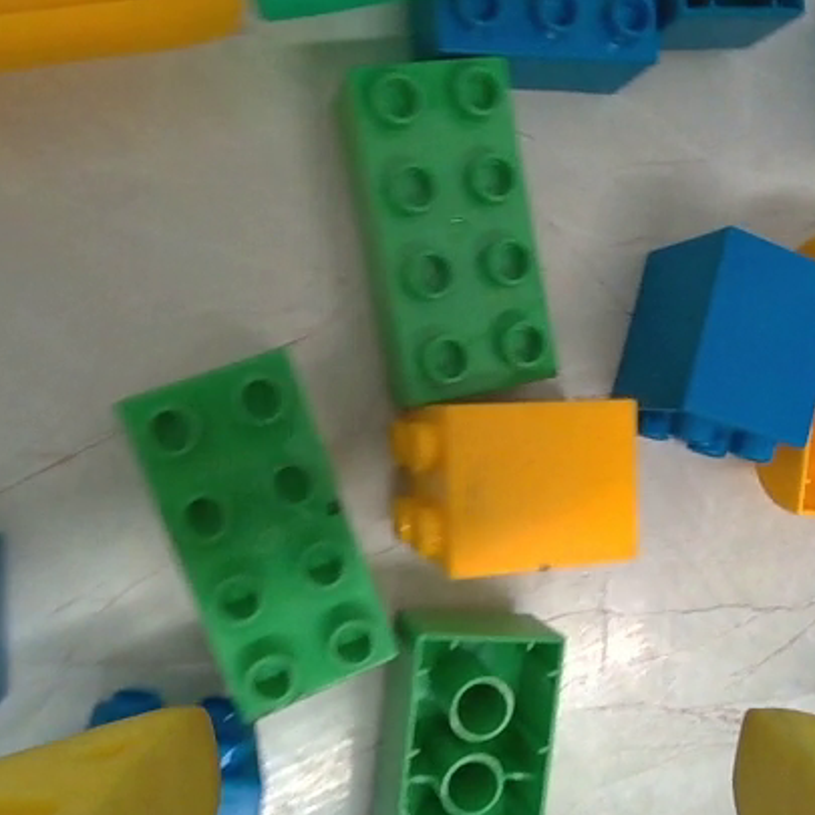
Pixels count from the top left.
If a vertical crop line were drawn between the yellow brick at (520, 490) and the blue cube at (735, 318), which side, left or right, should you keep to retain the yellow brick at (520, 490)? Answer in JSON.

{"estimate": "left"}

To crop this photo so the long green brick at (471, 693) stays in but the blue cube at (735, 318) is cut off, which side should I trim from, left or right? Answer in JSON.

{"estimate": "right"}

